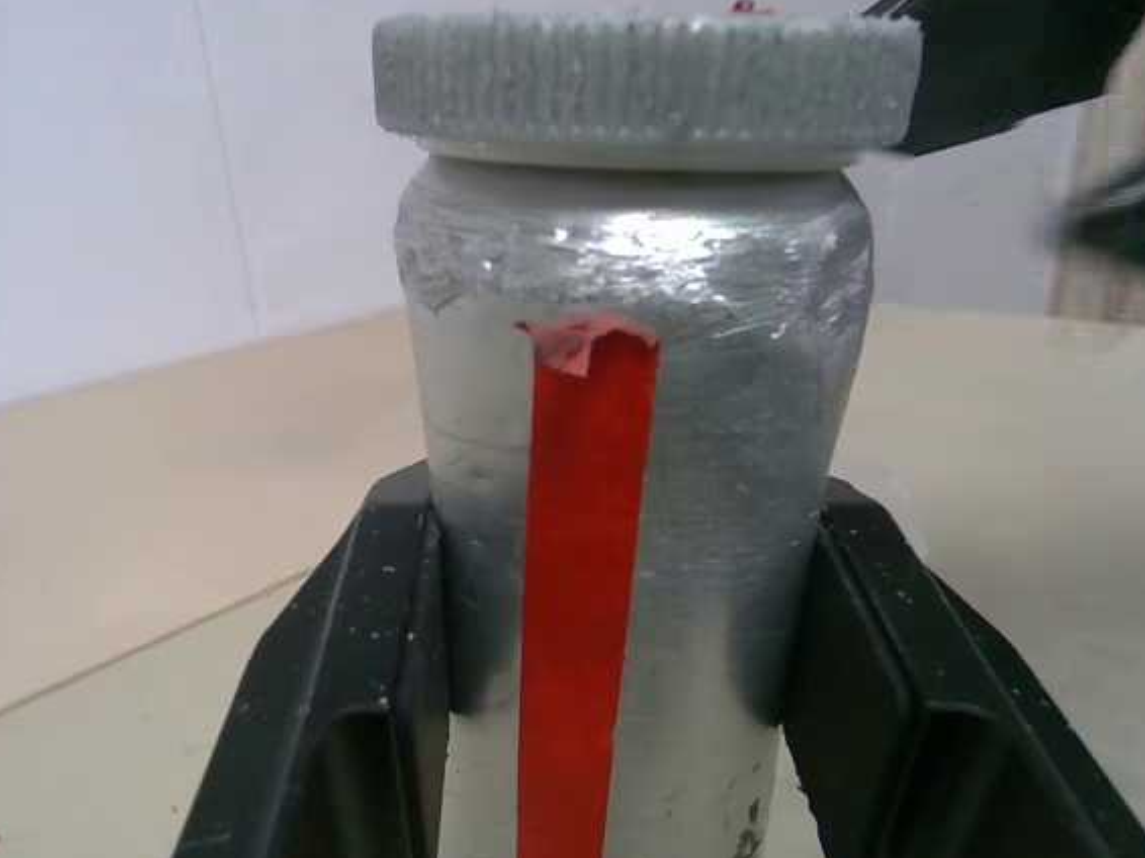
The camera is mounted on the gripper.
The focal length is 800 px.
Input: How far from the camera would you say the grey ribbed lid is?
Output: 2.2 inches.
